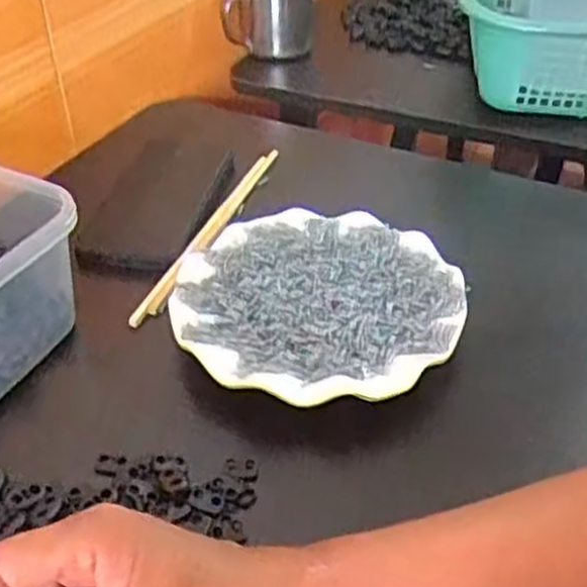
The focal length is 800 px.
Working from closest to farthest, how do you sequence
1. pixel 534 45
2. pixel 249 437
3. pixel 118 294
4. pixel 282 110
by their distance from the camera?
pixel 249 437, pixel 118 294, pixel 534 45, pixel 282 110

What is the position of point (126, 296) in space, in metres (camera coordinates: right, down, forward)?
(-0.118, 0.002, 0.572)

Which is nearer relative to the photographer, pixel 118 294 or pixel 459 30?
pixel 118 294

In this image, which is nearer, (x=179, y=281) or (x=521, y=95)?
(x=179, y=281)

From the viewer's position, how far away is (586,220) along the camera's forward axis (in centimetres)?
62.1

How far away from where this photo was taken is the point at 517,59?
0.709m

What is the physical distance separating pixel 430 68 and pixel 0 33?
1.525 ft

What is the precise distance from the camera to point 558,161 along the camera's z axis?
0.717 meters

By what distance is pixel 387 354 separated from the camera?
1.571ft

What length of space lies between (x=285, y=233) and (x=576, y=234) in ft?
0.718

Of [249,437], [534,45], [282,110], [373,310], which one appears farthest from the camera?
[282,110]

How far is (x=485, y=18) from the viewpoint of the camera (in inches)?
27.42

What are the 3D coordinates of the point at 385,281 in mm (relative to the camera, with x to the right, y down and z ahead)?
(61, -8, 532)

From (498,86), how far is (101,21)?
0.390 m

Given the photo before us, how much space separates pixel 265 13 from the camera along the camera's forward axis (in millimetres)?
865

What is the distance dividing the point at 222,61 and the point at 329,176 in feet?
0.705

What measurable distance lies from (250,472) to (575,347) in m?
0.235

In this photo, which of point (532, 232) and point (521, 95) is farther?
point (521, 95)

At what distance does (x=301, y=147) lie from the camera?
2.460 feet

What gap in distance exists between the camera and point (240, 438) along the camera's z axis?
0.464 m

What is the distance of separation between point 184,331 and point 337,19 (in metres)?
0.619

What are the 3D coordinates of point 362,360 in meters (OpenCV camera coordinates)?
(0.041, 0.040, 0.476)

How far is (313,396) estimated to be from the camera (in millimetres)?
452
